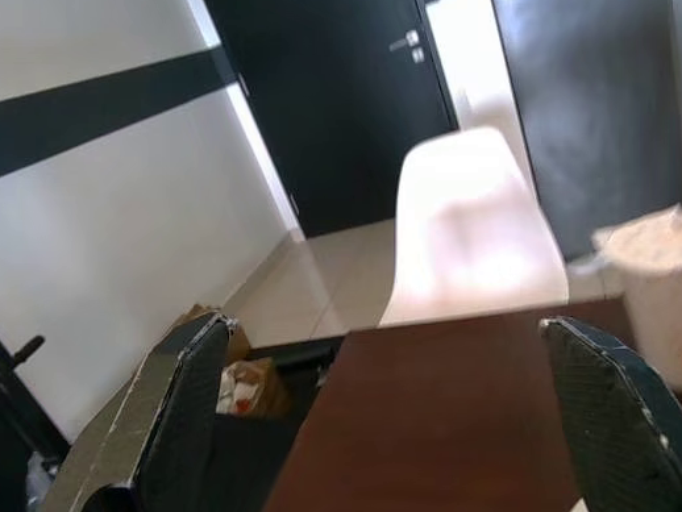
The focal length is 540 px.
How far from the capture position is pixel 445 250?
1093 mm

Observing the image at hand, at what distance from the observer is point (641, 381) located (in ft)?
0.260

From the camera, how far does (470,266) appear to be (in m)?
1.071

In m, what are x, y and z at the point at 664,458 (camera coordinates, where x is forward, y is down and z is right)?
(0.070, 0.027, 0.043)

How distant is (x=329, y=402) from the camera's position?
0.720 metres

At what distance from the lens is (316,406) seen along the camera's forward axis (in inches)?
28.64

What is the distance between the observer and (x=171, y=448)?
3.03 inches

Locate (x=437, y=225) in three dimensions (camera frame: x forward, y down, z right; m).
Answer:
(1.097, -0.063, 0.198)

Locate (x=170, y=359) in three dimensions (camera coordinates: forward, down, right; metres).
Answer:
(0.086, 0.017, -0.027)

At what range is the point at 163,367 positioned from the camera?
0.276 feet

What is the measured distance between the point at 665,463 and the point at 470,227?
1.023 m

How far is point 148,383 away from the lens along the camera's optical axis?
0.265 feet

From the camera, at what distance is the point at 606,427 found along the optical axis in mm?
85
